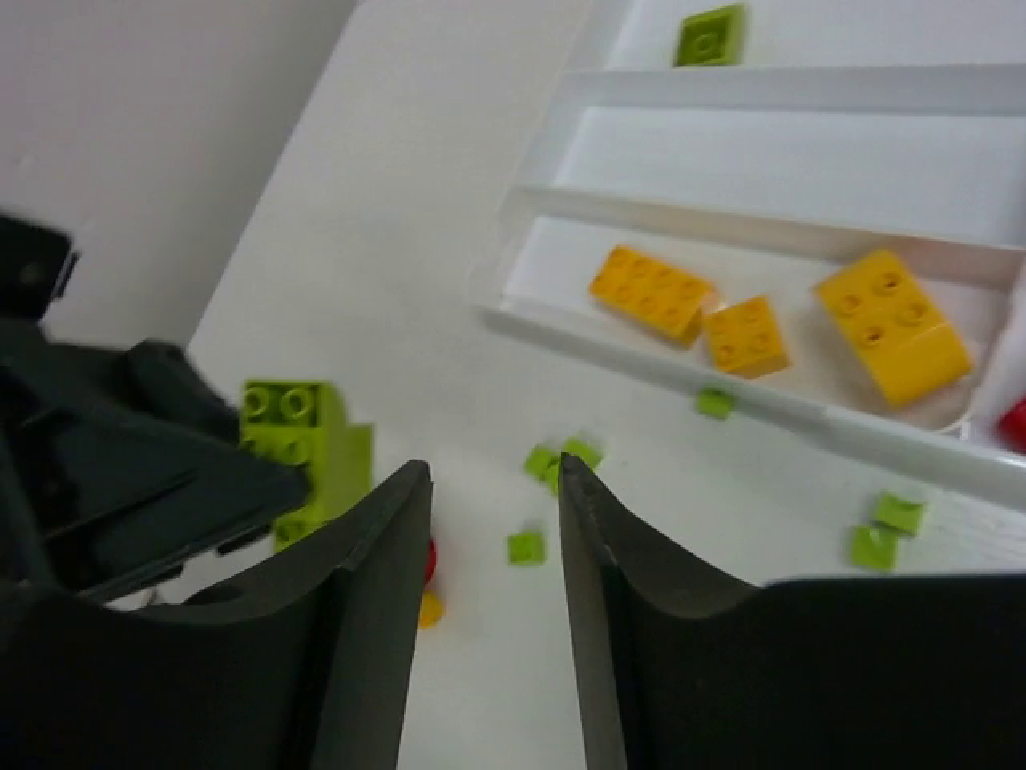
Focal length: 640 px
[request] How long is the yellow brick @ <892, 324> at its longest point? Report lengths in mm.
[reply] 58
